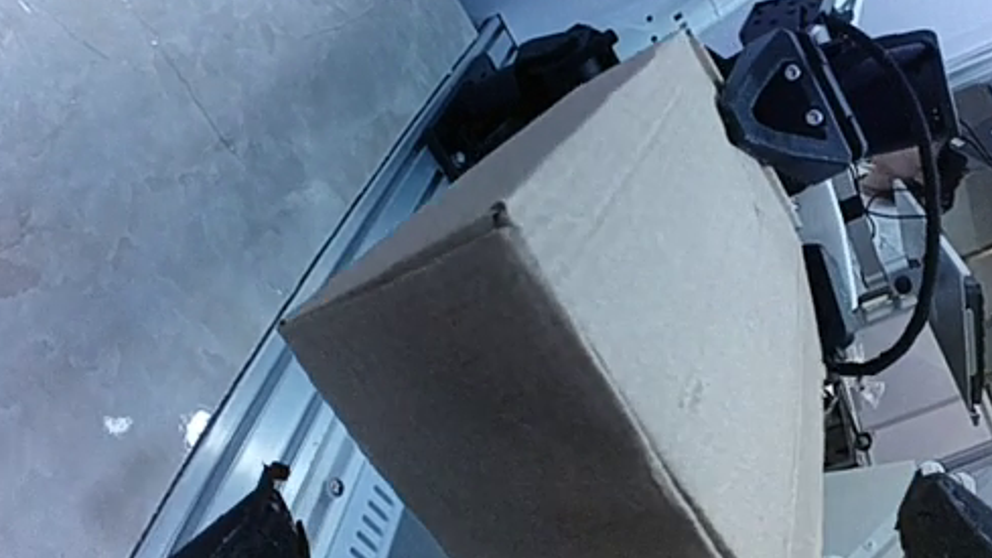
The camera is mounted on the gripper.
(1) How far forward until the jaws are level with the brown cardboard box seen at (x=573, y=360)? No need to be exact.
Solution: 1 centimetre from the fingertips.
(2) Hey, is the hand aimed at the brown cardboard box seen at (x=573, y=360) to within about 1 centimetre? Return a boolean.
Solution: False
